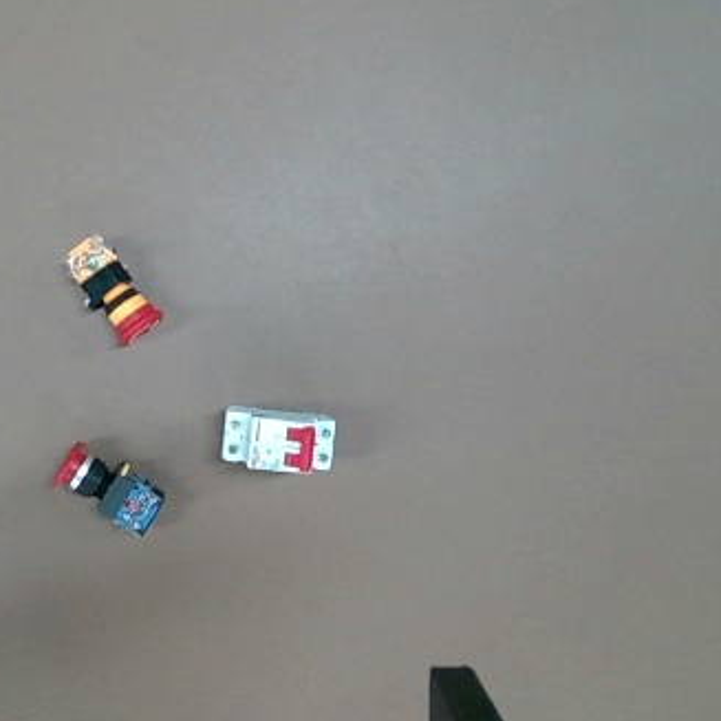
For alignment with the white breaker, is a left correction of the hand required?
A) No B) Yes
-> A) No
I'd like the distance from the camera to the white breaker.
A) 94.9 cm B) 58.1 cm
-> B) 58.1 cm
